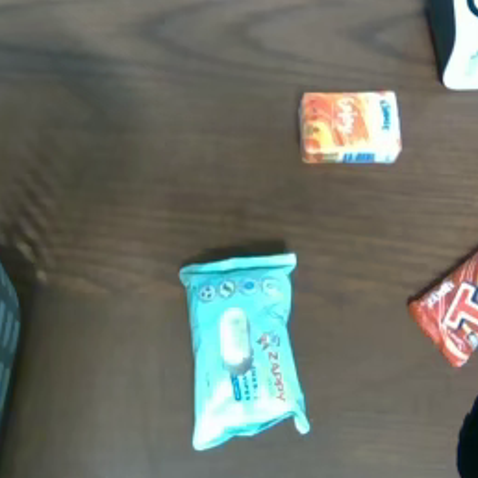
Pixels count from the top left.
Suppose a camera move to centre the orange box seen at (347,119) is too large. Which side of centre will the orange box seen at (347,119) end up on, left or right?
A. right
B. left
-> B
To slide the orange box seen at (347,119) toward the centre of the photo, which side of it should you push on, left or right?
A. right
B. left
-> A
